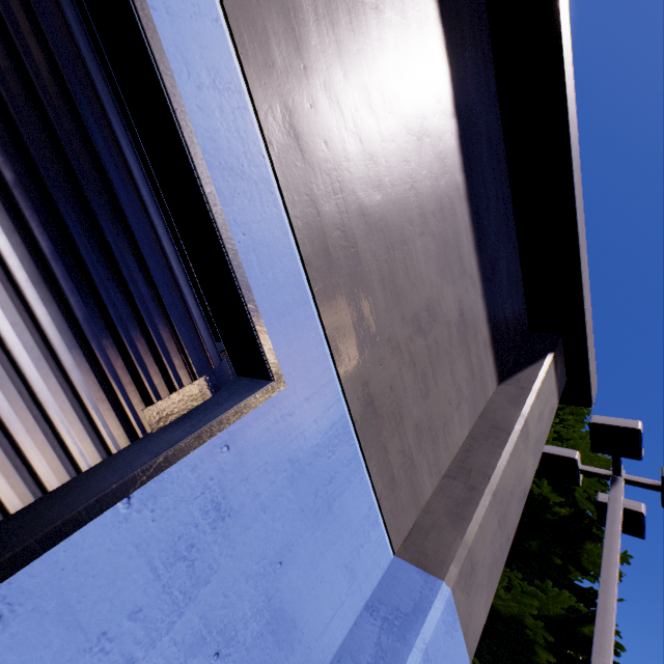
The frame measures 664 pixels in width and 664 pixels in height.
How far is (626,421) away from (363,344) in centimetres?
585

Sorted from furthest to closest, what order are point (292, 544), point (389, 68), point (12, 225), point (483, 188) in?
point (483, 188), point (389, 68), point (292, 544), point (12, 225)

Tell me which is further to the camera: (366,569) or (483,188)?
(483,188)

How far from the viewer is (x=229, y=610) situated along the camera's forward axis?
1.79 meters

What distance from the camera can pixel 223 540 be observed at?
177cm

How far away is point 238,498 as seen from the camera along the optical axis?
6.01 feet

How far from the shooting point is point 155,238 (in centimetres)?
189

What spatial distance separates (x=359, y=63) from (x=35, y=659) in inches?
154

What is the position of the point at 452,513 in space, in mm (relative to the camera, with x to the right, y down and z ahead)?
(1144, 1714, 3143)

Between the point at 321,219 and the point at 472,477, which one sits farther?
the point at 472,477

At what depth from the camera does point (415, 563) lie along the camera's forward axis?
2.79 m

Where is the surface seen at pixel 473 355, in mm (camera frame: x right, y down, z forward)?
(1825, 301, 4277)

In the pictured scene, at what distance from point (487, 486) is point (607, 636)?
2978 mm

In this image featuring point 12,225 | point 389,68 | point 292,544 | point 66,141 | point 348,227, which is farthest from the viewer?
point 389,68

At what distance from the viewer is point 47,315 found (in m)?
1.52

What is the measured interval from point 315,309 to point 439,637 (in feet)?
8.40

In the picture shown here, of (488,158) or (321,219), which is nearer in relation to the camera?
(321,219)

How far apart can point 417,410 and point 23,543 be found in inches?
111

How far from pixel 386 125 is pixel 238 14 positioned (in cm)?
146

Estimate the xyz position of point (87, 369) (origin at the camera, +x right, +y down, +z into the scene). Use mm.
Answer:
(-1199, 186, 1629)

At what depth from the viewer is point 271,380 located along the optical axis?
2.02 metres

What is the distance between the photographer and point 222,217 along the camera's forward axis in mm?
1790

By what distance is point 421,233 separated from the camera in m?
3.36
